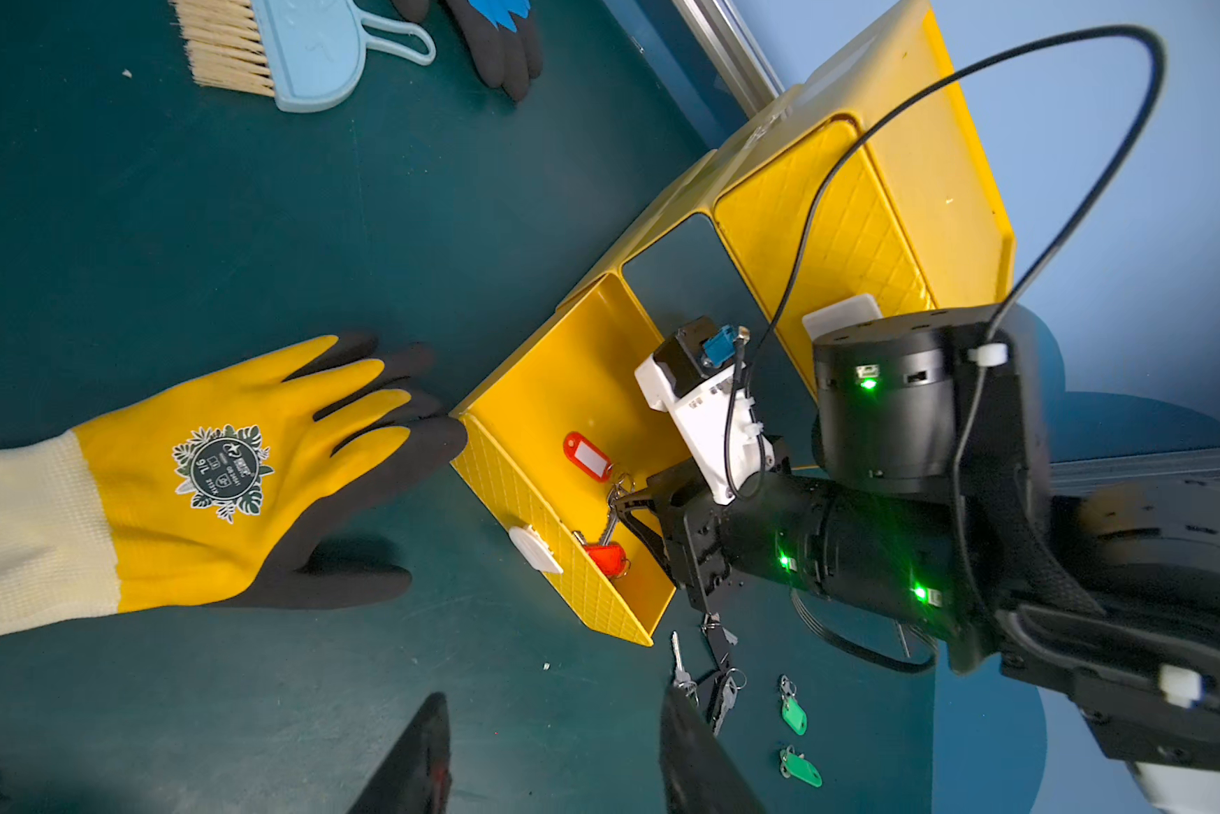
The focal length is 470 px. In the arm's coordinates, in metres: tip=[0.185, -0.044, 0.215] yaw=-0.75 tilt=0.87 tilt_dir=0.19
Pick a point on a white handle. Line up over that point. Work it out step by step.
White handle: at (390, 25)
Spot straight below the gripper: (355, 588)
Offset right in the picture ≈ 0.000 m
Offset up in the picture ≈ 0.340 m
Picture right, in the arm's axes = (cos(yaw), sin(yaw)) = (cos(-0.75), sin(-0.75)) = (0.732, -0.682)
Picture up, in the arm's axes = (-sin(yaw), cos(yaw)) = (0.682, 0.732)
Move = offset right · picture right + offset up · picture up = 0.000 · (0.732, -0.682) + 0.340 · (0.682, 0.732) = (0.232, 0.249) m
New position = tip + move = (0.185, -0.044) + (0.232, 0.249) = (0.417, 0.205) m
Distance to move = √(0.232² + 0.249²) = 0.340 m
Already lined up (within 0.02 m)? 0.340 ≥ 0.02, so no
